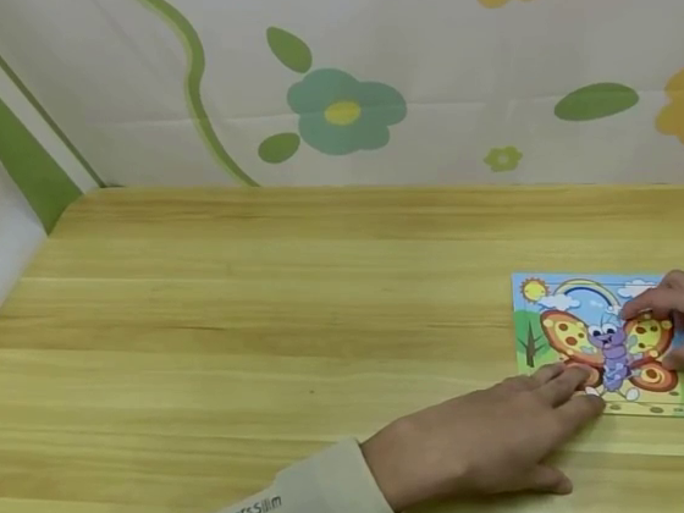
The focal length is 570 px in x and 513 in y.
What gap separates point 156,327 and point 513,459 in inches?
14.47

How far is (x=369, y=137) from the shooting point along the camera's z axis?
23.81 inches

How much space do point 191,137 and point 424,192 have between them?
26.9cm

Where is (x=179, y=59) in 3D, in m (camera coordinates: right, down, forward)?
(-0.153, -0.208, 0.539)

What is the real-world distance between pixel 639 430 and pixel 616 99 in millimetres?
332

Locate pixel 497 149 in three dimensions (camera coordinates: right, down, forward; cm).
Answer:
(16.8, -12.8, 58.9)

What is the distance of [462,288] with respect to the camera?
553 millimetres

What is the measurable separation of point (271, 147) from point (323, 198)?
8.8cm

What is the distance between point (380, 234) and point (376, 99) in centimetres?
16.0

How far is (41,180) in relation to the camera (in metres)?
0.668

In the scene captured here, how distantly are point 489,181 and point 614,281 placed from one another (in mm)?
188

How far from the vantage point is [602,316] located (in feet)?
1.675

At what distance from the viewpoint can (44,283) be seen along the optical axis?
0.642 m

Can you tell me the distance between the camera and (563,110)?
0.533m

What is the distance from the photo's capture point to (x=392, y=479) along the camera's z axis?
344mm

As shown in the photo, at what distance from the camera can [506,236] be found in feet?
1.919

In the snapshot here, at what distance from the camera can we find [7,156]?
61.6 centimetres

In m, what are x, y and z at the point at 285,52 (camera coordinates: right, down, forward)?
(-0.051, -0.209, 0.514)
